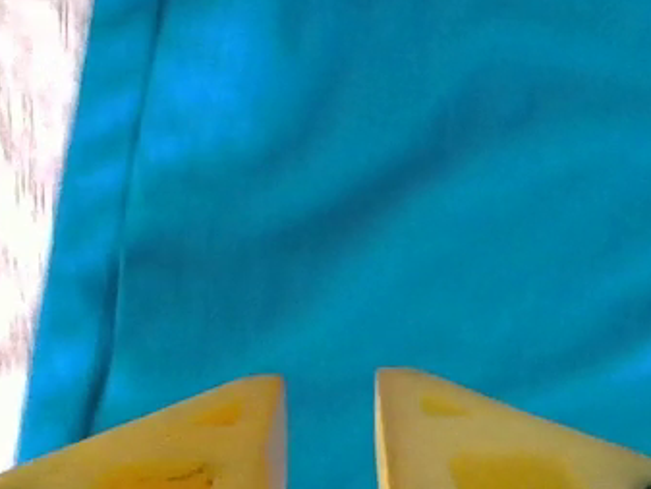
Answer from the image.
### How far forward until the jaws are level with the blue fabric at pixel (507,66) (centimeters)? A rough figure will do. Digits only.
10

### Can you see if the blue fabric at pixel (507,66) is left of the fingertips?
No

